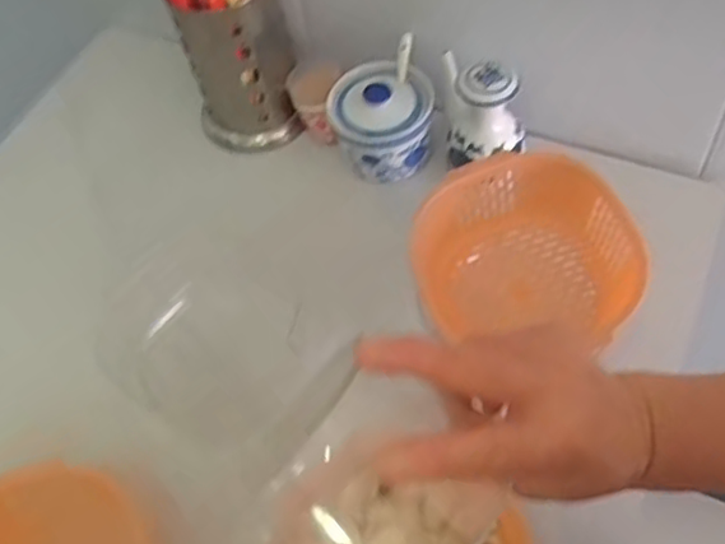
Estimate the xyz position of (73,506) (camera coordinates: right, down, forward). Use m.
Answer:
(-0.201, 0.163, 0.519)

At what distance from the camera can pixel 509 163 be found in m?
0.560

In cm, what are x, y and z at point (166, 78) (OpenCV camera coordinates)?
(-21.8, -21.6, 83.1)

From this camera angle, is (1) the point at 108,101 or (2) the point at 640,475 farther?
(1) the point at 108,101

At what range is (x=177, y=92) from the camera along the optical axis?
82.0 centimetres

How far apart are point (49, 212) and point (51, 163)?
91mm

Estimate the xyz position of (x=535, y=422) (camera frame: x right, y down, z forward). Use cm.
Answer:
(7.1, 6.1, 30.4)

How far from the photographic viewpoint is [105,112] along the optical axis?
82.6 centimetres

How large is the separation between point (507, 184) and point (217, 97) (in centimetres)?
30.8

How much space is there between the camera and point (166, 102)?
2.678ft

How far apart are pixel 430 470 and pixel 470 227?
0.339 metres

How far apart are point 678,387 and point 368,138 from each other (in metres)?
0.370

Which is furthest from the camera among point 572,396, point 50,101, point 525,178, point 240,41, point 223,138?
point 50,101

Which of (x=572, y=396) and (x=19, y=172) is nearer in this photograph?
(x=572, y=396)

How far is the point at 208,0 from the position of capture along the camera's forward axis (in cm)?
61.4

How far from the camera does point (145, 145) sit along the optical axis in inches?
30.71

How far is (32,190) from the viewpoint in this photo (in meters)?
0.758

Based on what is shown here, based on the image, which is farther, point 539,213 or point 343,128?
point 343,128

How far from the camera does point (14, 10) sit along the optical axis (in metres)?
1.422

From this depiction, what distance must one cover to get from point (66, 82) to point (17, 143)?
0.094 metres

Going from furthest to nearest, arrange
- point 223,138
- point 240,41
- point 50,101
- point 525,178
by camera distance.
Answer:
1. point 50,101
2. point 223,138
3. point 240,41
4. point 525,178

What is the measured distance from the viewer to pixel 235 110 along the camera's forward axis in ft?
2.371

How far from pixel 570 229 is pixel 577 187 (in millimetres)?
46
